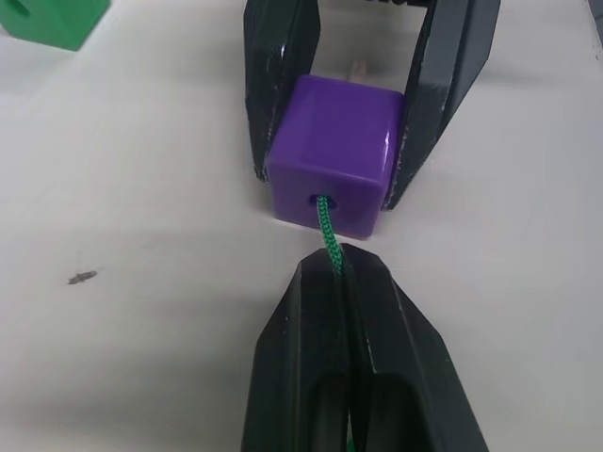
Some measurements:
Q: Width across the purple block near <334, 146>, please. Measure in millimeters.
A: Around 28 millimetres
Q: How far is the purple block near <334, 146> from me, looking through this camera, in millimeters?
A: Around 88 millimetres
